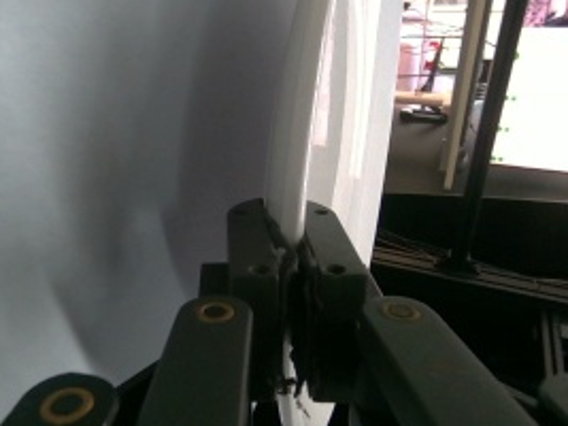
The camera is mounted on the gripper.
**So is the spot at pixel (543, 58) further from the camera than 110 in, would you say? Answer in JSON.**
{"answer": false}

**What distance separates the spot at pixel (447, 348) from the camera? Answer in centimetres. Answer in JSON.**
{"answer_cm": 6.7}

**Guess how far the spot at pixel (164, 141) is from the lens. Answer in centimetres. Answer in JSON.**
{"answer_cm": 11.8}

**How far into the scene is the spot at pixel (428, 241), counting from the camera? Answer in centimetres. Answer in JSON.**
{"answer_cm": 134.1}

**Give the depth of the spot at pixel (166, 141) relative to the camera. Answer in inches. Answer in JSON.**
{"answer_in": 4.7}

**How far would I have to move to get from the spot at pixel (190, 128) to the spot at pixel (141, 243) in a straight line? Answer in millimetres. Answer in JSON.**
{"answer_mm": 36}

